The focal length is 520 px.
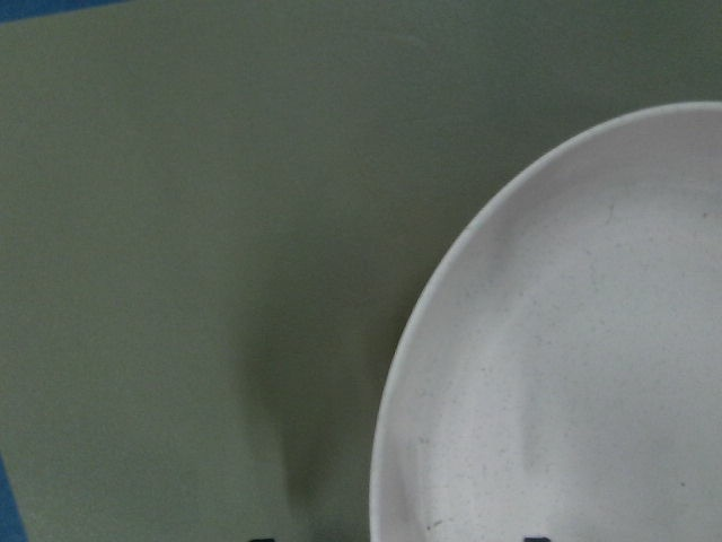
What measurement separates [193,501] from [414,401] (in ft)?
0.24

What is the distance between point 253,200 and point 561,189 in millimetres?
96

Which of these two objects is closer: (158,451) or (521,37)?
(158,451)

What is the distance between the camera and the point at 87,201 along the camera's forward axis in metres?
0.15

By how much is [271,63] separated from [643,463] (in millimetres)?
182

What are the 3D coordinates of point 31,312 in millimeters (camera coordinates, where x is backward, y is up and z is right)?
(-153, -11, -96)

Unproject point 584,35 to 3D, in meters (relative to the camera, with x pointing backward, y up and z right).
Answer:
(-0.185, 0.084, 0.079)

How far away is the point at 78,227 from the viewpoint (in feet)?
0.51

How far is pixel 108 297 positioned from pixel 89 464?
50 millimetres

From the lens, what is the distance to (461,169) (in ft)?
0.58

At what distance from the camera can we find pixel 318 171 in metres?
0.17

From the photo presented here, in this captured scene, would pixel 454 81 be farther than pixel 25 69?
Yes

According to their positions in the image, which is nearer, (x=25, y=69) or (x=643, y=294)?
(x=25, y=69)

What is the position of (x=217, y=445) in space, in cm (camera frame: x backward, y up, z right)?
(-16.2, -5.3, -4.5)

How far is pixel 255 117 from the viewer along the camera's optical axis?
164 mm

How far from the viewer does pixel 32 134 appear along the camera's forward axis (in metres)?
0.15

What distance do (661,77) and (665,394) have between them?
0.11m

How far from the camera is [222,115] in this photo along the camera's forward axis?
162 mm

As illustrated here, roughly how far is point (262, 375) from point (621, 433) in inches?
4.82

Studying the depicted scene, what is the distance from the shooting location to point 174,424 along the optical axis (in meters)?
0.16

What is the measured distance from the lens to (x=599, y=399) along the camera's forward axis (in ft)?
0.58
